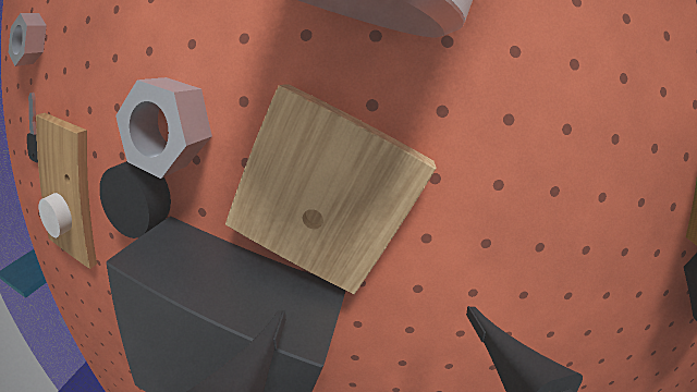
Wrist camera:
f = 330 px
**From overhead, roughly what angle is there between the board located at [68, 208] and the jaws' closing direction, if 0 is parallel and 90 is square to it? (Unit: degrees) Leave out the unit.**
73

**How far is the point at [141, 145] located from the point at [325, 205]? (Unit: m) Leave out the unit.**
0.089

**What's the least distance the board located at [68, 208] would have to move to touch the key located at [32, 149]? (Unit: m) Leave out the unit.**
0.005

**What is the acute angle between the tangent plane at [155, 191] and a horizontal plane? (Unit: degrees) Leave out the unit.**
90

